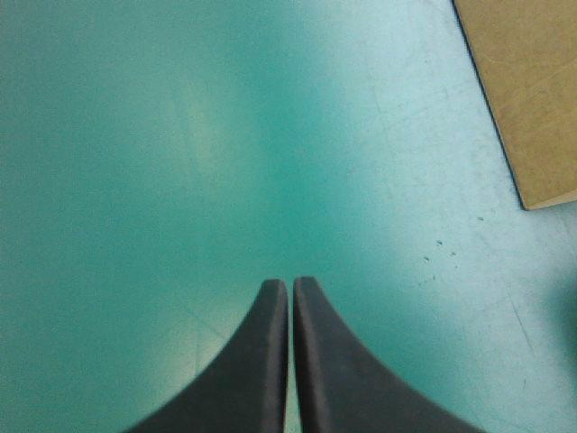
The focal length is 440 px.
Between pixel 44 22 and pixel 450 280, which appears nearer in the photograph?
pixel 450 280

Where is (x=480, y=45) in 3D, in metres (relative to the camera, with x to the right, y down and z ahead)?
(0.134, -0.102, 0.309)

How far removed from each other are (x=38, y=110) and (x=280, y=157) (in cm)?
24.6

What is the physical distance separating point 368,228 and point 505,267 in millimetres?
87

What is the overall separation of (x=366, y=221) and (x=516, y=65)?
13.5 cm

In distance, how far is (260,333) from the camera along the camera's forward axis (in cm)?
8.8

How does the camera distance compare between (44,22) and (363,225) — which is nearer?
(363,225)

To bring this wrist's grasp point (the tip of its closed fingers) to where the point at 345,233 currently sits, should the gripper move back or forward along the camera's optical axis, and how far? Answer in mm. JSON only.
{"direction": "forward", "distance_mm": 194}

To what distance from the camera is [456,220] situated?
11.62 inches

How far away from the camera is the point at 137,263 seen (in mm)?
354

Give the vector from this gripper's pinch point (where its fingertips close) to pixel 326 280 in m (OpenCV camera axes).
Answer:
(0.028, 0.028, 0.190)

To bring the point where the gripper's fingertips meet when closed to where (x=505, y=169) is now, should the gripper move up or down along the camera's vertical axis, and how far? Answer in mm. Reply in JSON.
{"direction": "up", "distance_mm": 48}

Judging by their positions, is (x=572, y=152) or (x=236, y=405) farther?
(x=572, y=152)

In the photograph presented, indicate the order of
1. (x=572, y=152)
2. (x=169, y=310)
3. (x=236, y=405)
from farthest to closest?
(x=169, y=310) → (x=572, y=152) → (x=236, y=405)

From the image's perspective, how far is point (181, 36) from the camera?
394 mm

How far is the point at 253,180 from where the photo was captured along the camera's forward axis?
0.34 metres

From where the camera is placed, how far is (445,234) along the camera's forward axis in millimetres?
295

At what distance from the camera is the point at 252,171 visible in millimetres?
345

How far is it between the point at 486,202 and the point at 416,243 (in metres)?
0.05

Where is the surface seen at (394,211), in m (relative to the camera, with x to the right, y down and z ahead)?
(0.076, 0.012, 0.308)

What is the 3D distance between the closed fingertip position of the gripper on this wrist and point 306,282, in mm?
13

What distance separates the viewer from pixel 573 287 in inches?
10.55

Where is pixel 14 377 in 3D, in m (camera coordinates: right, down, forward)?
(-0.214, 0.146, 0.357)

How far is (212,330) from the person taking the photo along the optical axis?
0.32m

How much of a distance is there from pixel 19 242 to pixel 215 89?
0.22m

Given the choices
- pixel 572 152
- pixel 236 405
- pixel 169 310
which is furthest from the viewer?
pixel 169 310

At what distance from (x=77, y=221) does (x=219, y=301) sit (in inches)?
5.80
